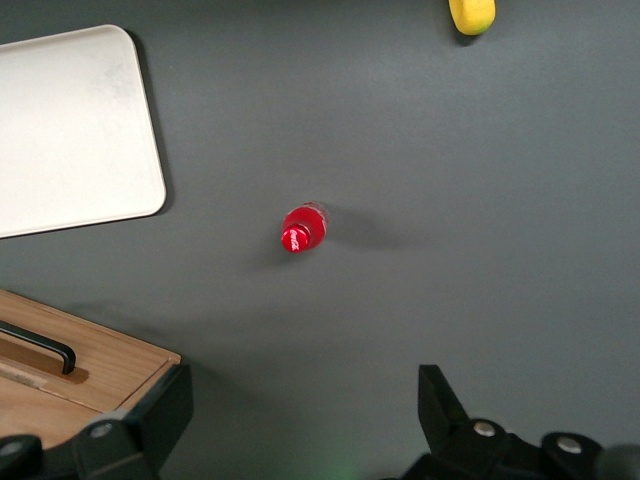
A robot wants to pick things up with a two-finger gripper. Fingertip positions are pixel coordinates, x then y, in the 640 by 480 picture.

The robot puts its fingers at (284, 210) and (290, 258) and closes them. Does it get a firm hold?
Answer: Yes

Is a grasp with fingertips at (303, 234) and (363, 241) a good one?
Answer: No

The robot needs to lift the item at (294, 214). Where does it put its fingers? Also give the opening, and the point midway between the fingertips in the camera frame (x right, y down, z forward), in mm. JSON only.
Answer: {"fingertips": [[274, 222], [328, 240]], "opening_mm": 63, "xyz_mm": [-25, -10, 425]}

